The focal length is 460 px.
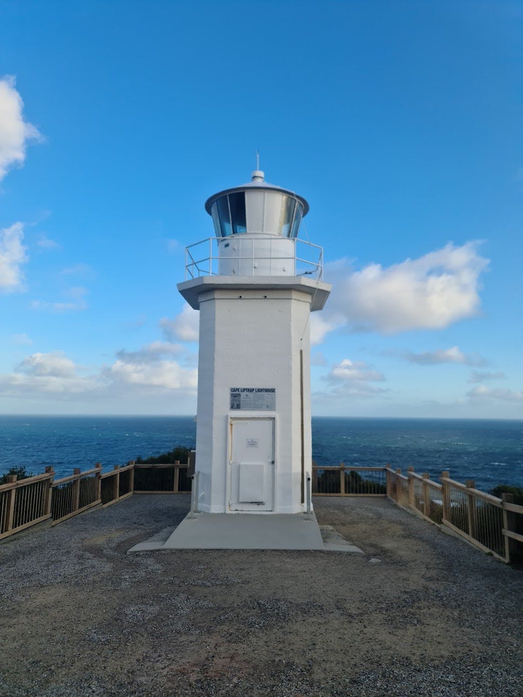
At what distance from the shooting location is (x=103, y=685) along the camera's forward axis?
361cm

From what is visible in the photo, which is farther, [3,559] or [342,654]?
[3,559]

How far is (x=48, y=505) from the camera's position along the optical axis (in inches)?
363

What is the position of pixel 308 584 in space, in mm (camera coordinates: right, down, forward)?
(612, 3061, 5914)

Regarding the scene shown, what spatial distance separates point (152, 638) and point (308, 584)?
229 cm

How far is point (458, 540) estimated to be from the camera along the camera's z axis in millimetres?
8172

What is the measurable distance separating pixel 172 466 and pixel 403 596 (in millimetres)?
8798

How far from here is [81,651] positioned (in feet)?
13.6

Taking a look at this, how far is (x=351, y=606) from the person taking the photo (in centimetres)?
521

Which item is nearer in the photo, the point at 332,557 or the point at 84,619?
the point at 84,619

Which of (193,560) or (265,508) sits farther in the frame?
(265,508)

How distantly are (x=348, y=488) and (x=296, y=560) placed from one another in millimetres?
6655

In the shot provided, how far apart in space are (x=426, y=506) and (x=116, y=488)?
25.3 ft

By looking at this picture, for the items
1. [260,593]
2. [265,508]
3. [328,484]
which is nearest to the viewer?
[260,593]

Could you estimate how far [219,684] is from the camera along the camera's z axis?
3641mm

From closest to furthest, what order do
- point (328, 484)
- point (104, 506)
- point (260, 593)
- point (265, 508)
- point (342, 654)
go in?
point (342, 654)
point (260, 593)
point (265, 508)
point (104, 506)
point (328, 484)

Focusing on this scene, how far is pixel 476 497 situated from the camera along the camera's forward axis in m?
7.73

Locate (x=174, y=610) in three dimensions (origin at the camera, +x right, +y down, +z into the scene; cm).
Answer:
(-96, 289, 504)

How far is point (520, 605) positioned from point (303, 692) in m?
3.22

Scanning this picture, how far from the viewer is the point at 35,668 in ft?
12.7

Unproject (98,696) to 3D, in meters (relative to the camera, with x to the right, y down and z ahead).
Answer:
(-1.24, 2.64, 3.47)

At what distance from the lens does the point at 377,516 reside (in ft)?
33.9

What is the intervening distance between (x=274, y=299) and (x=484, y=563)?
6.13m
